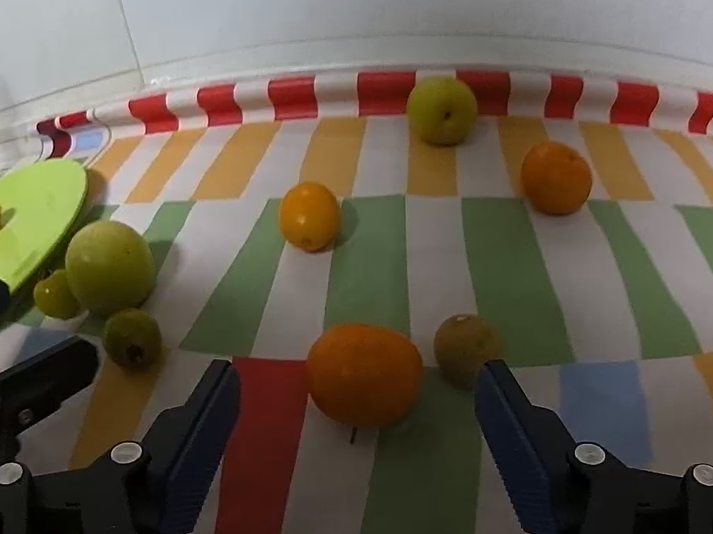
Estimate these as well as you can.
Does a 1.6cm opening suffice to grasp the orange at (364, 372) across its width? No
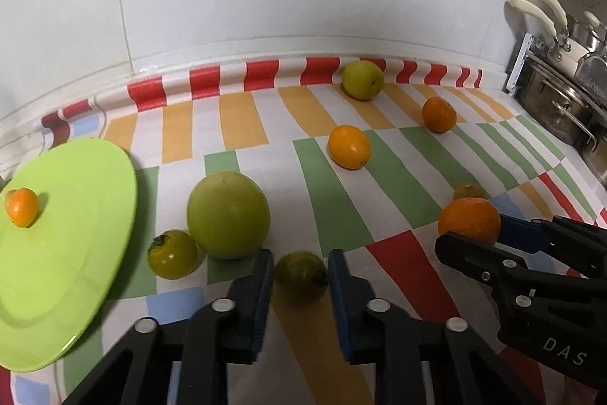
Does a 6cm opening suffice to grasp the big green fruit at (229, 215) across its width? Yes
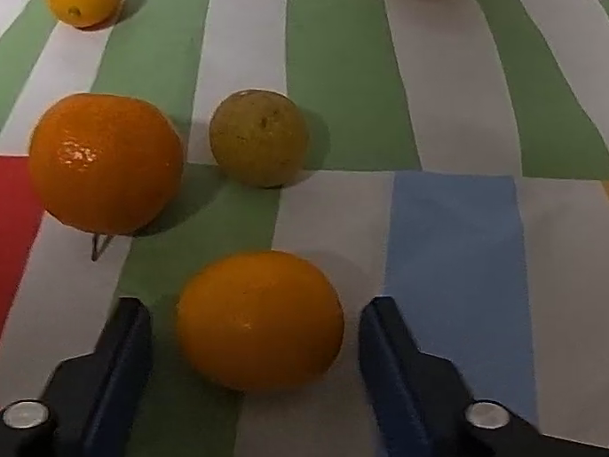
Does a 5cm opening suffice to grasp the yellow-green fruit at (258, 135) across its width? Yes
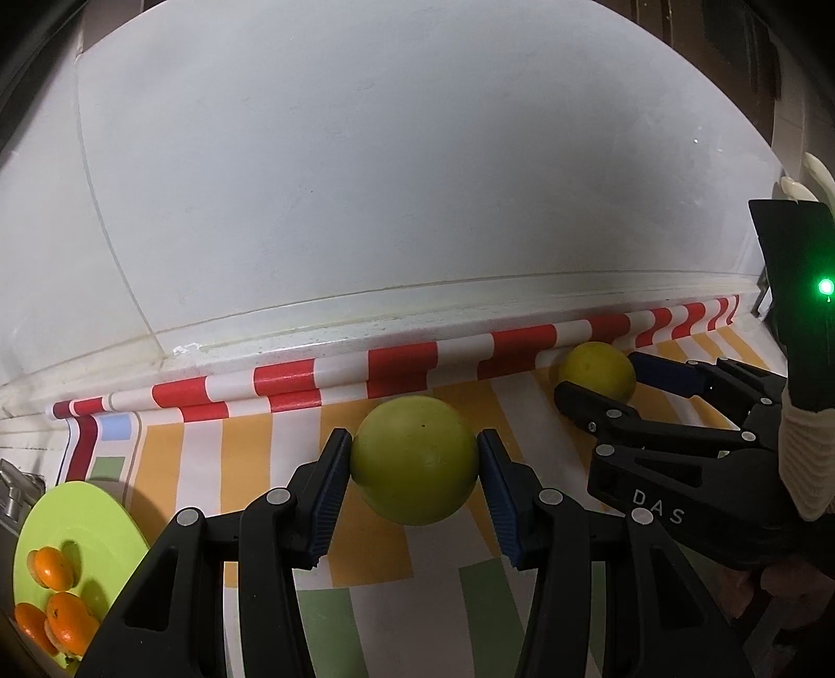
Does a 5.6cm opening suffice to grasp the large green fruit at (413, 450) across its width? Yes
